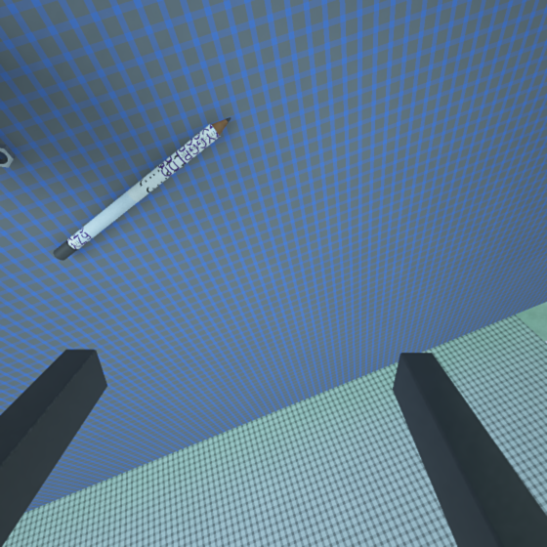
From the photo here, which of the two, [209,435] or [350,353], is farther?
[209,435]

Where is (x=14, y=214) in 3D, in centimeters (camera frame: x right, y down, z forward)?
(-14.8, -3.4, 17.7)

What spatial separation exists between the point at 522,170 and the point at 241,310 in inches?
11.14

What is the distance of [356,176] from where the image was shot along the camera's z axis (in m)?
0.229

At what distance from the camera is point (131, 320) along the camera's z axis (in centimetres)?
26.1

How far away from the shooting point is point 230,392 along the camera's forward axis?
15.64 inches

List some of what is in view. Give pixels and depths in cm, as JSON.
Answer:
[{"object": "pen", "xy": [142, 189], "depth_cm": 18.1}, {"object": "nut", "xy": [9, 155], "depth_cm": 15.3}]

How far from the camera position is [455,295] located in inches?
15.81

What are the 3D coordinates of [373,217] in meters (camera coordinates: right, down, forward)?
(0.085, -0.047, 0.263)

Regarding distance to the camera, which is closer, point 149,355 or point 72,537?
point 149,355

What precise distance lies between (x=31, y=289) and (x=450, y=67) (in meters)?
0.311

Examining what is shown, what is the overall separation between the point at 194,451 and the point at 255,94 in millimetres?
595

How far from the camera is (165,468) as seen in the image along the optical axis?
55.9 cm

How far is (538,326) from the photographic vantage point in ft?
5.992

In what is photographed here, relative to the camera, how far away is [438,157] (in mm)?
241

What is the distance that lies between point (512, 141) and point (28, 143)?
0.333 metres

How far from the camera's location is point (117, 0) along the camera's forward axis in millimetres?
132

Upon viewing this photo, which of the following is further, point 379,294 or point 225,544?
point 225,544
